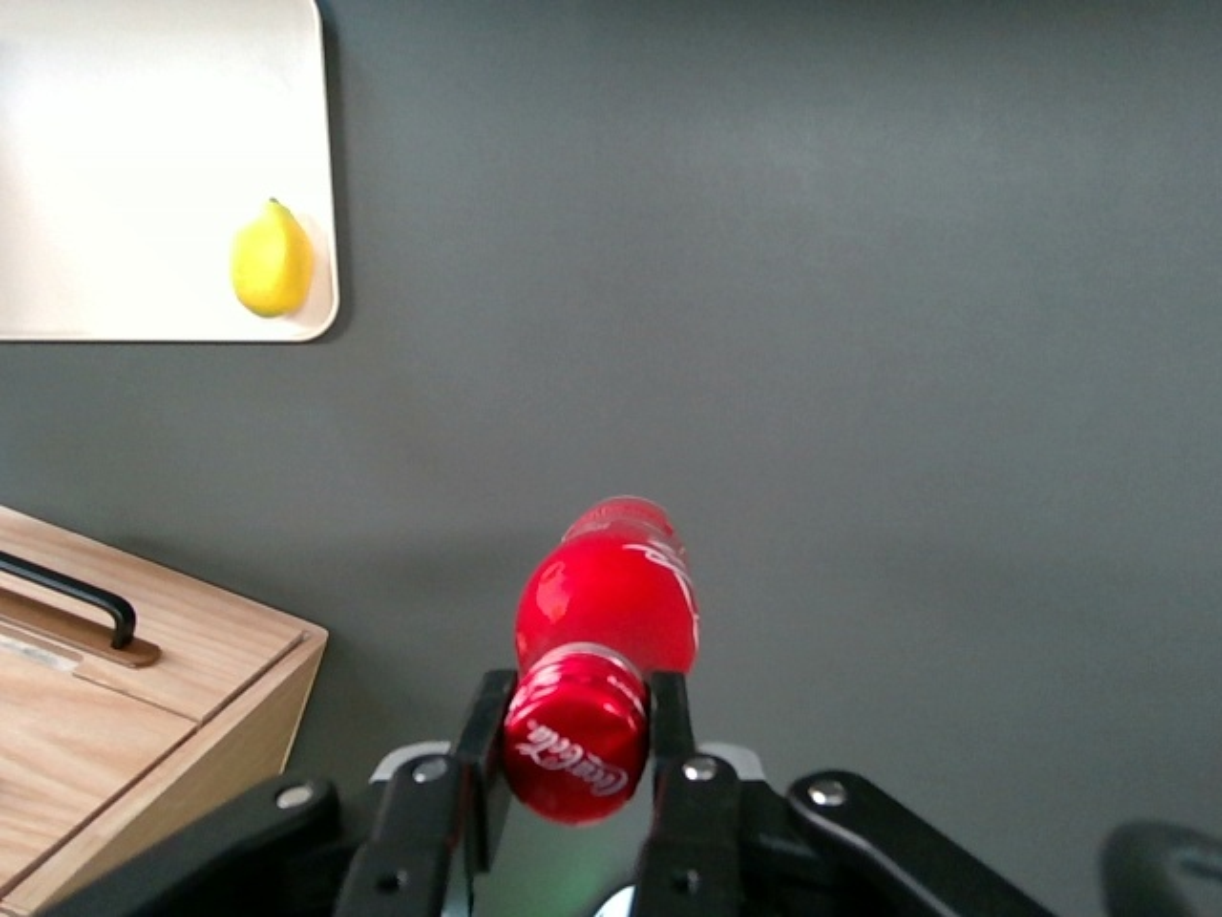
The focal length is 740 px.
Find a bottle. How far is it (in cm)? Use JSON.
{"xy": [608, 616], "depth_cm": 17.0}
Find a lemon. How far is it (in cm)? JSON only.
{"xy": [273, 253], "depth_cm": 52.6}
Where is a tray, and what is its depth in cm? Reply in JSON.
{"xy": [159, 115], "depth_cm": 54.7}
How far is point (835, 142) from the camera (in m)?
0.55
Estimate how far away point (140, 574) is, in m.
0.59
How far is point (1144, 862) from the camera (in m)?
0.65
